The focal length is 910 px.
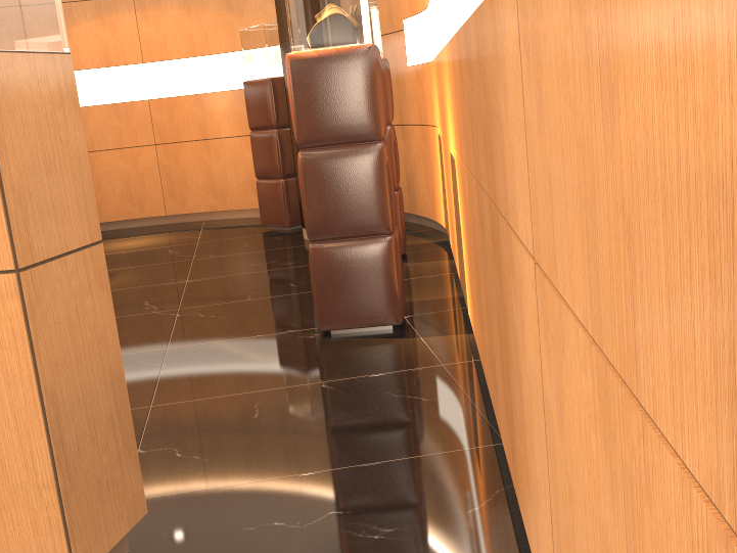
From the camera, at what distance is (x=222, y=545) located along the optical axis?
2.67 metres

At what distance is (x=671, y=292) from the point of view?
74 cm

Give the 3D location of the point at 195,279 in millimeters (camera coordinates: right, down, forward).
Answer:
(-1331, 24, 6964)

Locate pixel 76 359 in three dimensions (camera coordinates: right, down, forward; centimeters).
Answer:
(-77, 22, 238)

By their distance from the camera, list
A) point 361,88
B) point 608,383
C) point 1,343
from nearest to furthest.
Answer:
1. point 608,383
2. point 1,343
3. point 361,88

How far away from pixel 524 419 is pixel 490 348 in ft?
3.44

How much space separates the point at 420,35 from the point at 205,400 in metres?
4.53

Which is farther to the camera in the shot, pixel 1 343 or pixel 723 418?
pixel 1 343

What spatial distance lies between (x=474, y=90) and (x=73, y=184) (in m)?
1.20

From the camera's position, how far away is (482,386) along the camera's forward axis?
3.83 metres

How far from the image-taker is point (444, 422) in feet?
11.4

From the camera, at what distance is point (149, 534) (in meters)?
2.79

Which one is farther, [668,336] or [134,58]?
[134,58]

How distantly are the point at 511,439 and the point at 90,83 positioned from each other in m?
8.95

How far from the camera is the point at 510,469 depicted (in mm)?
2704

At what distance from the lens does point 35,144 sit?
2.26m

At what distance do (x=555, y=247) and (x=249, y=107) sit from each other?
797 cm

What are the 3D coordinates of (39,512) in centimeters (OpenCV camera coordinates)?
(-84, 60, 230)

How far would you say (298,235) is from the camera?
8661mm

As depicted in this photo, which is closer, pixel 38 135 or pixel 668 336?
pixel 668 336

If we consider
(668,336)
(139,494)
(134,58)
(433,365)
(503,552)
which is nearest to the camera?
(668,336)

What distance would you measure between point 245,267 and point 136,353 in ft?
7.77

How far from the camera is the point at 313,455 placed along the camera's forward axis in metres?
3.28
